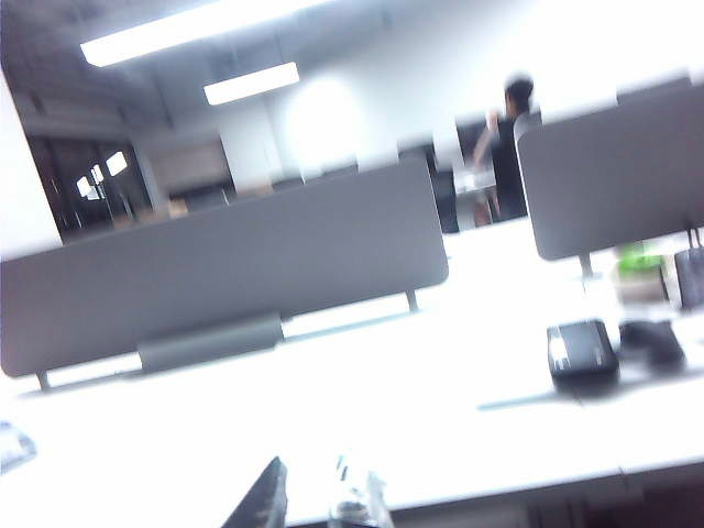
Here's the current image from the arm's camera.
The point at column 154, row 243 sits 1.3 metres from the camera.
The point at column 538, row 417 sits 0.7 metres from the camera.
The point at column 15, row 18 sits 5.9 metres from the camera.
The point at column 534, row 29 sits 7.0 metres from the camera.
The point at column 99, row 275 sits 1.4 metres from the camera.
